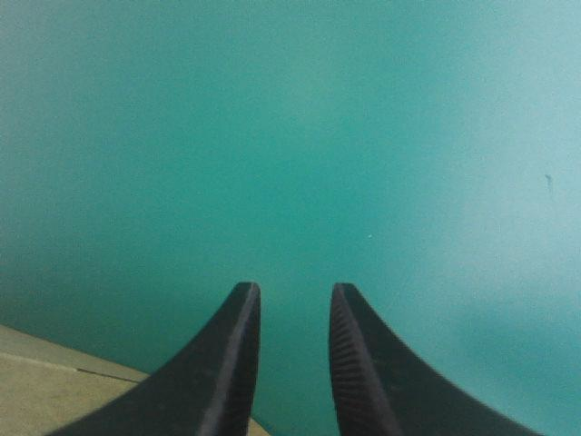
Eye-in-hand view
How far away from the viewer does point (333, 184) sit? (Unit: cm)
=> It's about 28.1 cm away.
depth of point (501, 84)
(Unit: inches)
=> Roughly 9.5 in from the viewpoint.
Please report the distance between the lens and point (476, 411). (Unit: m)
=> That's 0.066 m.
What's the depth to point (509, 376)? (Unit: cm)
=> It's roughly 21.3 cm from the lens.
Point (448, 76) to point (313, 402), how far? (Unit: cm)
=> Somewhere around 20.0 cm.
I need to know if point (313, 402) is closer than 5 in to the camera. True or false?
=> False.
